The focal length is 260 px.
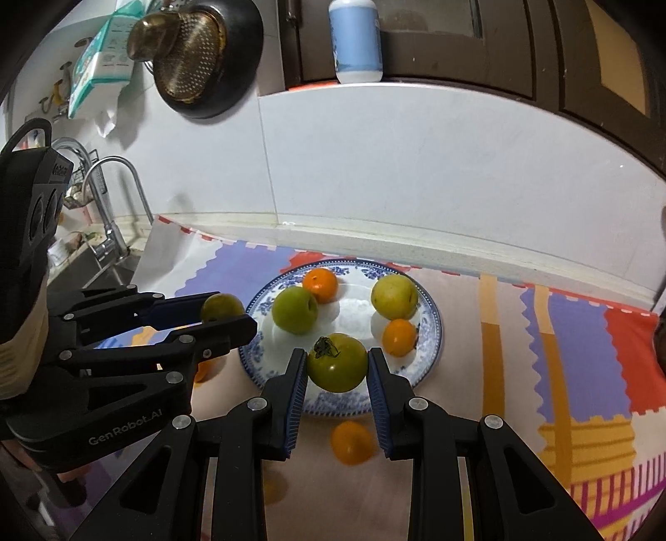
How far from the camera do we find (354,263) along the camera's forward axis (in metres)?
0.341

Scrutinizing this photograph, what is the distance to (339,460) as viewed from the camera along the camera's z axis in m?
0.157

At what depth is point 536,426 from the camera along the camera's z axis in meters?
0.155

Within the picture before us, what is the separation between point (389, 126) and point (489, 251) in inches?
7.89

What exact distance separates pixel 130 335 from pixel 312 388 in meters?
0.280

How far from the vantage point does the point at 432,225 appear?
0.306 meters

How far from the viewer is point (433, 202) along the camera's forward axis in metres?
0.285

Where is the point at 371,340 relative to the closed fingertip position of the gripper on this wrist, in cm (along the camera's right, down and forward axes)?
(3.4, 1.9, 12.6)

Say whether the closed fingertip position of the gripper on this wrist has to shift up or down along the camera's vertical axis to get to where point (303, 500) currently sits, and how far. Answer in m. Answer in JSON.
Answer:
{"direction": "down", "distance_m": 0.123}

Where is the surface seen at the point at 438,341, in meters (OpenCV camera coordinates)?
(0.099, 0.054, 0.232)

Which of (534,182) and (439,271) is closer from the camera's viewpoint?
(534,182)

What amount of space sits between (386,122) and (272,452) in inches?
11.95

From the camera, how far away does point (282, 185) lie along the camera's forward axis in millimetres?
343

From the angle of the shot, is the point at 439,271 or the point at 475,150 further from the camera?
the point at 439,271

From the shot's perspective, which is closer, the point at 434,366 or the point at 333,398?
the point at 333,398

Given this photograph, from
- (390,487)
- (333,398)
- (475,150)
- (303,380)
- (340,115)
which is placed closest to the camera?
(303,380)

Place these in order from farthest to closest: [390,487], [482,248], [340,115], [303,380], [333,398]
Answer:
[482,248]
[340,115]
[333,398]
[390,487]
[303,380]

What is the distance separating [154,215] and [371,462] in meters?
0.655

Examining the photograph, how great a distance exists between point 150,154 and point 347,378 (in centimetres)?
57.3

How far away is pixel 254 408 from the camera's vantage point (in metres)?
0.071

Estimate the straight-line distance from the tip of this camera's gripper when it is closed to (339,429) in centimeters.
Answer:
7.9

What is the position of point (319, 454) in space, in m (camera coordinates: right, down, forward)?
(-0.014, 0.132, 0.170)

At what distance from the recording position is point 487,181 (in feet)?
0.792

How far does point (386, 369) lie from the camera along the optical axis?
0.095 m

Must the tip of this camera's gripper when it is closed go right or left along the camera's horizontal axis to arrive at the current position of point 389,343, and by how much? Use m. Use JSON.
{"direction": "right", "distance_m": 0.047}

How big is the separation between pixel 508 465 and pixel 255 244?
0.423m

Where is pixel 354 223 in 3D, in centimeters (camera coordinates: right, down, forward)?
(2.4, -8.6, 34.4)
